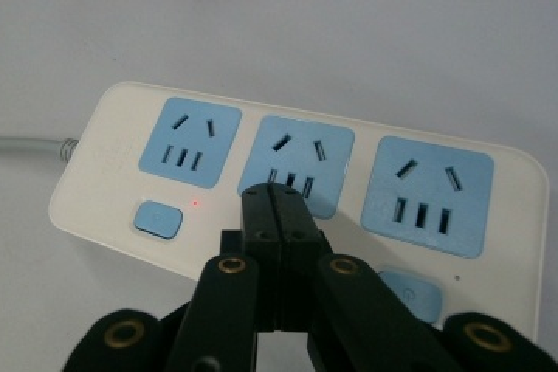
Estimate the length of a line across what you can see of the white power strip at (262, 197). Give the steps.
Actual size ≈ 16.3 cm
Opposite edges: (70, 163), (543, 248)
Size in pixels = √((543 - 70)² + (248 - 163)²) = 481 px
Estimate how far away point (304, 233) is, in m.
0.075
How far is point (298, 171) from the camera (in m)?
0.116
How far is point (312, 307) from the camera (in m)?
0.074
